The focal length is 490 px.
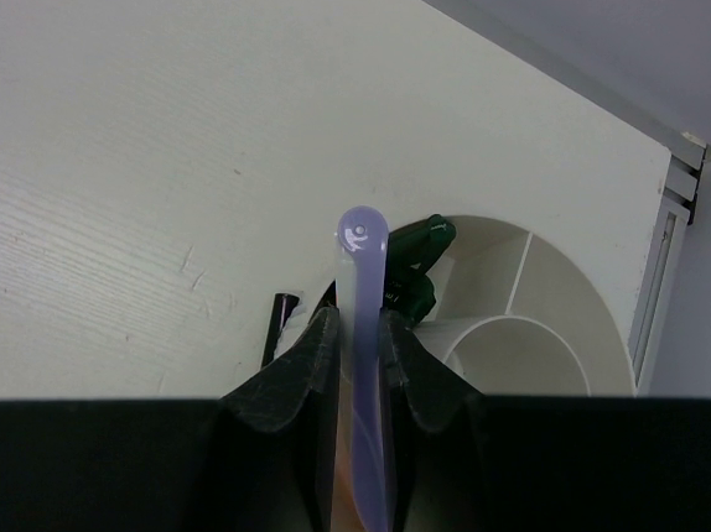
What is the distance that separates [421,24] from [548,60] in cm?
10.2

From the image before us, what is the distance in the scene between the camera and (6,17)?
245 millimetres

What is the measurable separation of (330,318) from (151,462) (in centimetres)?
10.0

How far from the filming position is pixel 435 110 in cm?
30.6

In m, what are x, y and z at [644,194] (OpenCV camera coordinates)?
(0.207, -0.051, 0.344)

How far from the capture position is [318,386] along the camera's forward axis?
0.09m

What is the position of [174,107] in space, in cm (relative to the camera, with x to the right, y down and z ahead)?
(-9.8, -8.6, 26.1)

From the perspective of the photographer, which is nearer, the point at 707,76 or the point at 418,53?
the point at 418,53

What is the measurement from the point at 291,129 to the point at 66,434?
0.858ft

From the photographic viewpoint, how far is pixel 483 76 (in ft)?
1.05

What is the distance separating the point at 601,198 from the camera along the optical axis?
333mm

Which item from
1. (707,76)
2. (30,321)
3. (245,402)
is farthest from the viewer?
(707,76)

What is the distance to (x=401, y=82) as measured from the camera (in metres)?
0.30

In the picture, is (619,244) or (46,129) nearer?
(46,129)

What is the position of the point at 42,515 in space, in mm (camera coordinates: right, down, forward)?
(-19, 15, 30)

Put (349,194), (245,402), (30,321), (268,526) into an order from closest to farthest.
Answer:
(268,526) → (245,402) → (30,321) → (349,194)

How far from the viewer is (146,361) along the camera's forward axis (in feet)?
0.79

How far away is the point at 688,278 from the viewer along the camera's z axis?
36.7cm

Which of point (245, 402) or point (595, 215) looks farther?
point (595, 215)

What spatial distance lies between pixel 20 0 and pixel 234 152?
0.436ft

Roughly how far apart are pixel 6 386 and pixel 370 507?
17.7 centimetres

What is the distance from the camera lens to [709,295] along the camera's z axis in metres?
0.35

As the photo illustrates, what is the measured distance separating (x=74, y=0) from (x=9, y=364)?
0.624ft
